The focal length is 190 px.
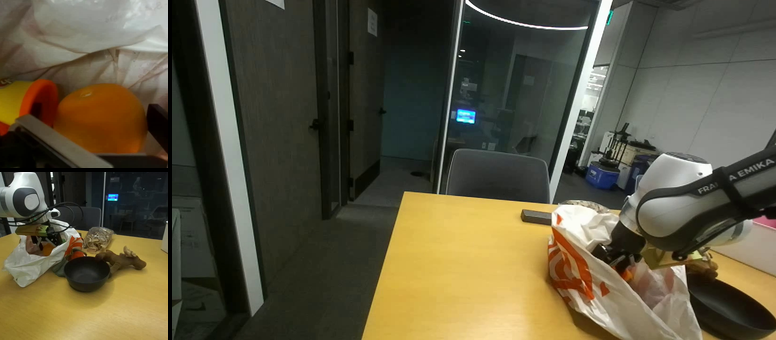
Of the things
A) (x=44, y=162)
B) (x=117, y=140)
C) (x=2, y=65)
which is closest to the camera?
(x=44, y=162)

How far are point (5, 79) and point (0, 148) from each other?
0.094m

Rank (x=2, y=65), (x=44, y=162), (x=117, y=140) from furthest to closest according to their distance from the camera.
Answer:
(x=2, y=65), (x=117, y=140), (x=44, y=162)

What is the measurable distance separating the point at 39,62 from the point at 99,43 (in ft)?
0.191

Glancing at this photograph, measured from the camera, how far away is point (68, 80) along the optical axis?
0.200 meters

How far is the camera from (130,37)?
0.558ft

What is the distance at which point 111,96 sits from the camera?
6.24 inches

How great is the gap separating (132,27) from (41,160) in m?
0.126

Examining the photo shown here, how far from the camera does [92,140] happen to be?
0.139 metres

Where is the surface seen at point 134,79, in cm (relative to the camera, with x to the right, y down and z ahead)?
(4.9, -0.5, 19.9)

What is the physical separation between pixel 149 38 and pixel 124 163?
0.118m

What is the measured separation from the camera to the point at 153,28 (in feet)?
0.551

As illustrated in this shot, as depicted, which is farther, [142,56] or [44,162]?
[142,56]

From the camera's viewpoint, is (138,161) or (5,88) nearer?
(138,161)

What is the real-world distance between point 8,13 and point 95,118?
0.356 feet

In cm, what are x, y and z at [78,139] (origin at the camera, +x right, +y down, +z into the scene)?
(-0.4, 4.0, 14.1)

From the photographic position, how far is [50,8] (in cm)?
15.8

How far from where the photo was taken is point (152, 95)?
0.211m

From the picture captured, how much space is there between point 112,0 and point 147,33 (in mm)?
41

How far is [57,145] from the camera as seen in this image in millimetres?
88

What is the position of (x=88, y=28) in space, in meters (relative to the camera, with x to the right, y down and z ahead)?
(0.004, -0.047, 0.167)

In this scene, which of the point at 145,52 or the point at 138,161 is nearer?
the point at 138,161

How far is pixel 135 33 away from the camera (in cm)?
16.8
